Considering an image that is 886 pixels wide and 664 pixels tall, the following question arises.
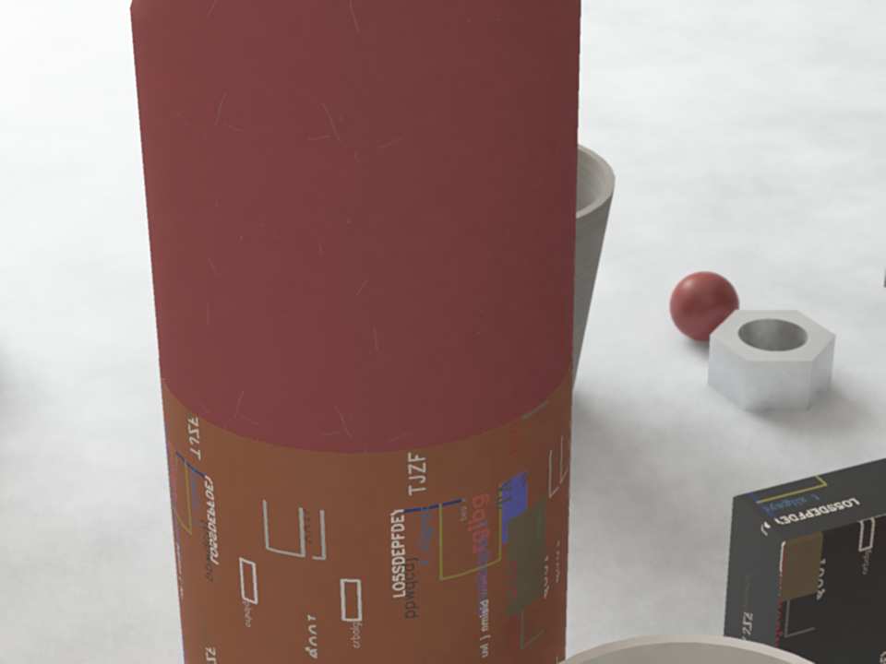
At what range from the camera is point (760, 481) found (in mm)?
674

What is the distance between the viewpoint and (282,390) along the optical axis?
0.391 metres

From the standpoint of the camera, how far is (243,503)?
1.340 ft

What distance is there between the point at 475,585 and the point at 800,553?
12.1 cm

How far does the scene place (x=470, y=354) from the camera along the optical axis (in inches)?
15.41

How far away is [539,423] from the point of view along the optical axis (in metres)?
0.413

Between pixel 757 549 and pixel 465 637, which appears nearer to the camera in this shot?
pixel 465 637

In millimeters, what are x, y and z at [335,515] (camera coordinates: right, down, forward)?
(-21, 36, 402)

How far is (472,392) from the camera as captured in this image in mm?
396

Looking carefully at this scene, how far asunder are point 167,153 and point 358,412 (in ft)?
0.201

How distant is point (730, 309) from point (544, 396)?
34.7 cm

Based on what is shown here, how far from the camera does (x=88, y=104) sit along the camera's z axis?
978 mm

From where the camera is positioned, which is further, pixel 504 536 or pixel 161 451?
pixel 161 451

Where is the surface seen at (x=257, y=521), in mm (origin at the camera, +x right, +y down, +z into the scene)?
(-37, 38, 409)

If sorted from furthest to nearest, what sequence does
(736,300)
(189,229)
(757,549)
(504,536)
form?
(736,300)
(757,549)
(504,536)
(189,229)

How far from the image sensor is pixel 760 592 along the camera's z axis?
519 millimetres

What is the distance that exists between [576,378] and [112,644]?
0.704 ft
